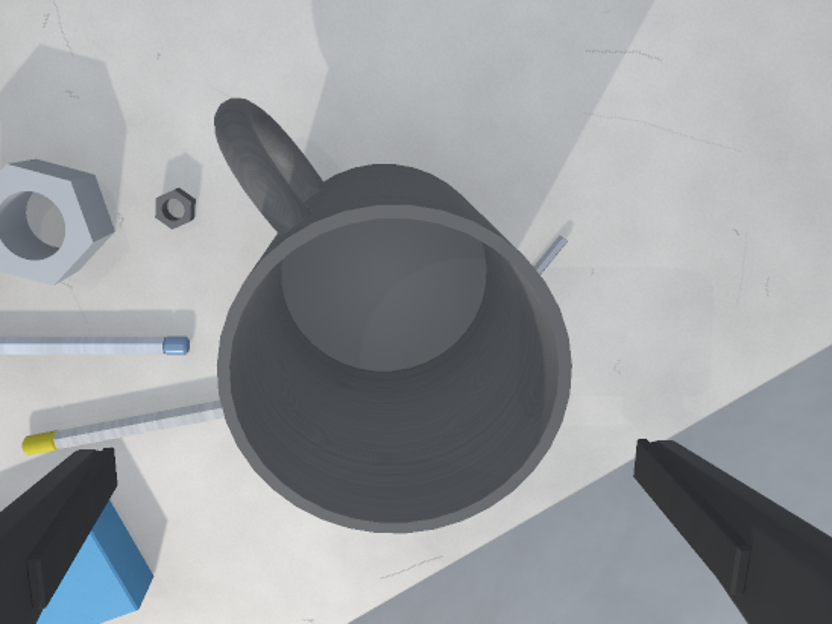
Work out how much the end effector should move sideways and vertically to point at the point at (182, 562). Left: 7.5 centimetres, down: 11.7 centimetres.
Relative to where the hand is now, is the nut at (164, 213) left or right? Left.
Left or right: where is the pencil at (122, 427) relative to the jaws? Left.
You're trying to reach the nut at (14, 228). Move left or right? Left.
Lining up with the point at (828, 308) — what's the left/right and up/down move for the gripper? Right: 17.7 centimetres, up: 0.0 centimetres.
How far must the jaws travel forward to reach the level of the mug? Approximately 10.9 centimetres.
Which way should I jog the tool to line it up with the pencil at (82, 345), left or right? Left.
